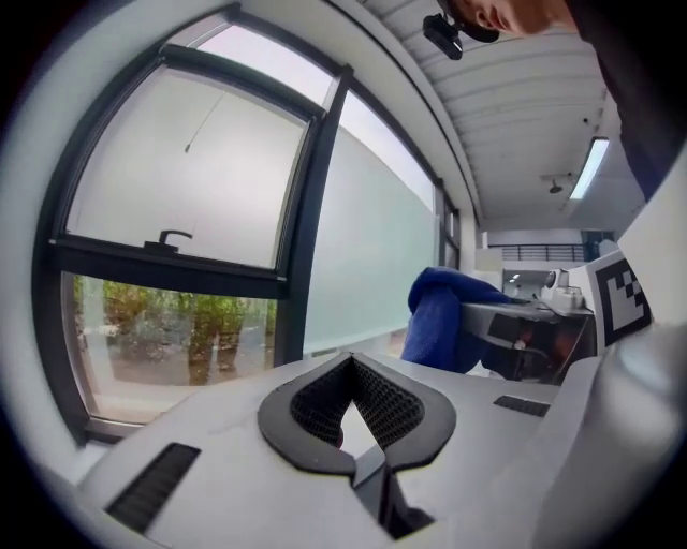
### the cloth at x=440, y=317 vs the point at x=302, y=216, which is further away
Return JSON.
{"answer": "point at x=302, y=216"}

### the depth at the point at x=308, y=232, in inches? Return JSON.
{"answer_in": 22.6}

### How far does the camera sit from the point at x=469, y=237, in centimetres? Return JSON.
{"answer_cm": 221.4}

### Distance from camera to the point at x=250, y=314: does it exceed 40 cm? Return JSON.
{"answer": true}

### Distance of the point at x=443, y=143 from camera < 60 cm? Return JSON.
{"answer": false}

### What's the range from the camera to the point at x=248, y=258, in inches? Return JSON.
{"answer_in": 20.5}

